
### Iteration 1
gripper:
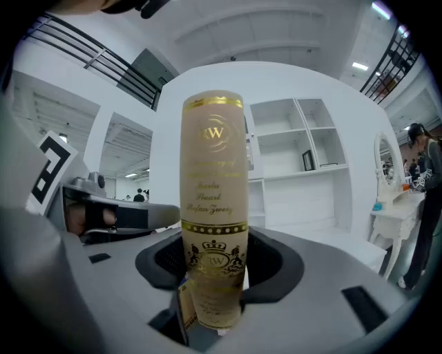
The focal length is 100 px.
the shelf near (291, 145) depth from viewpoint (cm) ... 86

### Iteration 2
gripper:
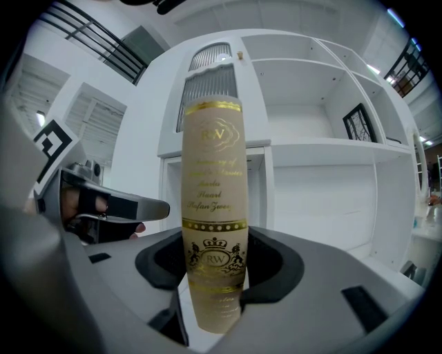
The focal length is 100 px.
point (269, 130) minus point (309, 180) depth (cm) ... -18
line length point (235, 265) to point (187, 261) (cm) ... 4
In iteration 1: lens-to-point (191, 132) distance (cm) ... 8

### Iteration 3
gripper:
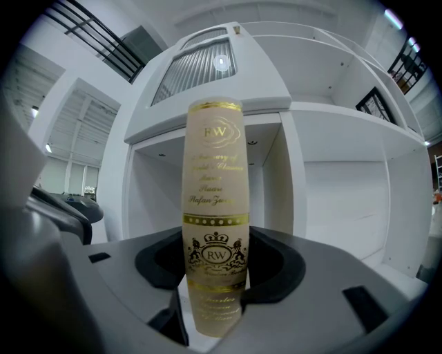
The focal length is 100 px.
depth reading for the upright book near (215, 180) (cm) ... 6
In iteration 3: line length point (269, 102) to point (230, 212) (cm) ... 12
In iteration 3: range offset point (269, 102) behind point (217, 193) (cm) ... 4
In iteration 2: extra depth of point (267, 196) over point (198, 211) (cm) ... 12
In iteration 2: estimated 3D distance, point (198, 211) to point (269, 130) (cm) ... 20
